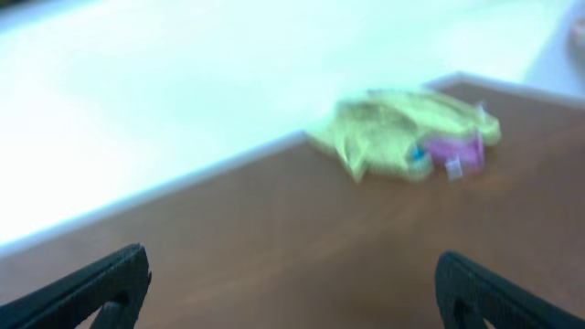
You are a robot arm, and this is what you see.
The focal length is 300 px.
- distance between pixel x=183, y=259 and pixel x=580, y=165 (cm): 54
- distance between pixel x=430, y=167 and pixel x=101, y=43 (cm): 61
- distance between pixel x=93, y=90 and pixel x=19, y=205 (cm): 31
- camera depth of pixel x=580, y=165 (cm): 37
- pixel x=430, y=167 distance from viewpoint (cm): 44
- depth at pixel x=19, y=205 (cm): 62
